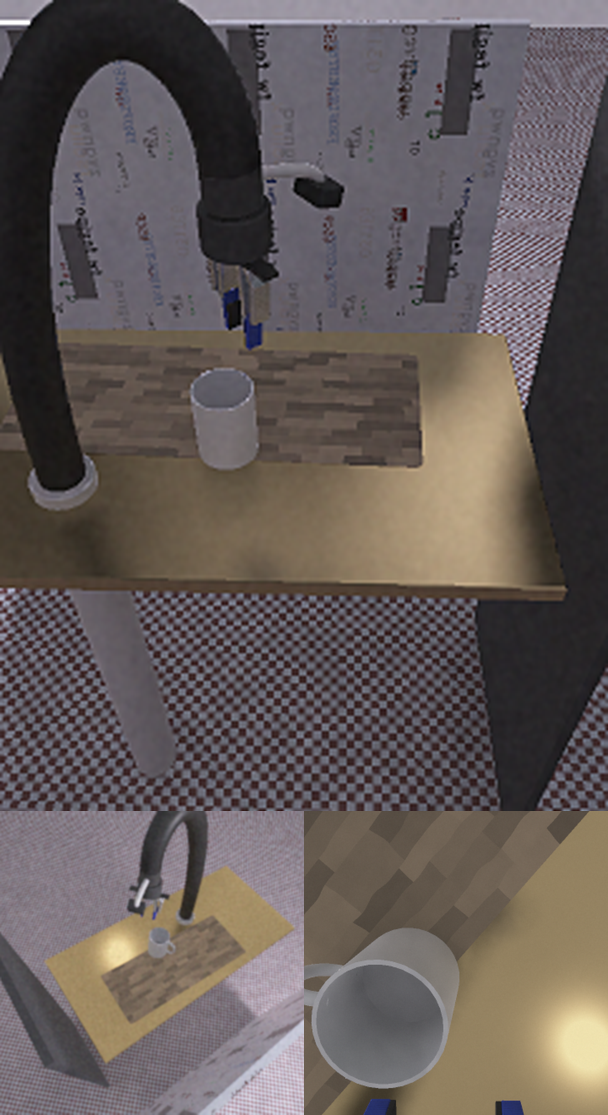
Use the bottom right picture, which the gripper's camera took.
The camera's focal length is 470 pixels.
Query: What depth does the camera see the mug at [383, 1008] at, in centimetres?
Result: It's roughly 41cm from the lens.
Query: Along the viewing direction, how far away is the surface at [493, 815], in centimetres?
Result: Close to 37cm.
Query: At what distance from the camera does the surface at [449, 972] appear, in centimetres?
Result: I'd estimate 34cm.
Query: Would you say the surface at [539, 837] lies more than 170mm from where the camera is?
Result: yes
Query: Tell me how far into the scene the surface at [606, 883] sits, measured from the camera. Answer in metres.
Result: I'd estimate 0.38m.
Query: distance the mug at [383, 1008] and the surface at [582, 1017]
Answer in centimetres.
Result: They're about 17cm apart.
